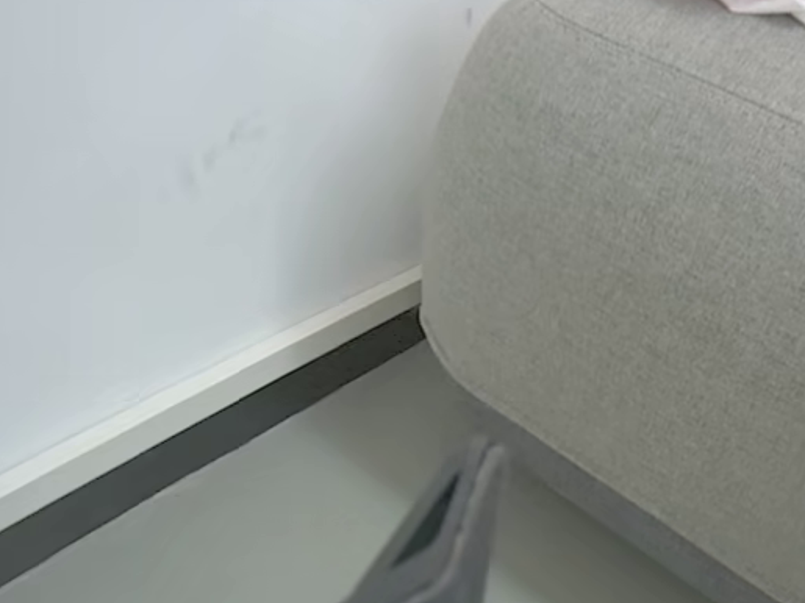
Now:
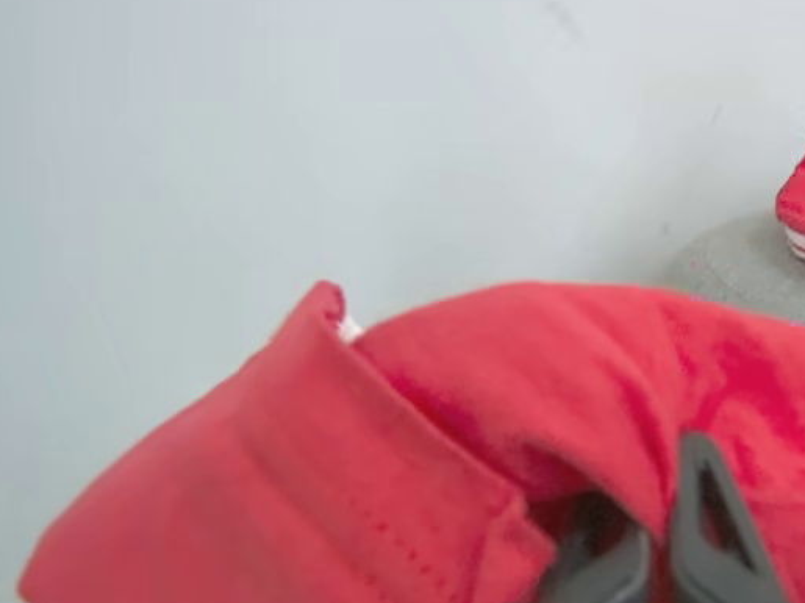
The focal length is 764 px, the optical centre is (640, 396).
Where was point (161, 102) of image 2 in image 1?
out of view
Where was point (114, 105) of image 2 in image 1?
out of view
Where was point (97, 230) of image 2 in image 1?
out of view
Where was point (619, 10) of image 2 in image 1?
out of view
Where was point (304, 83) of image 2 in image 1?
out of view
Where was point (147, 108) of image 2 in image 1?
out of view
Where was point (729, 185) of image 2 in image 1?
out of view
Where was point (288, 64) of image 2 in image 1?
out of view
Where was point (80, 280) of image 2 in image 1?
out of view
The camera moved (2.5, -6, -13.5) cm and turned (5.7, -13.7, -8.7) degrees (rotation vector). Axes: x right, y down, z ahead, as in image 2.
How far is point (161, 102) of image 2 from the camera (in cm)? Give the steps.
Match in image 1: out of view, so can't triangulate
Depth by eye ≈ 37.2 cm
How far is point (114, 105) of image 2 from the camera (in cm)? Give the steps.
Match in image 1: out of view, so can't triangulate
Depth by eye ≈ 36.0 cm
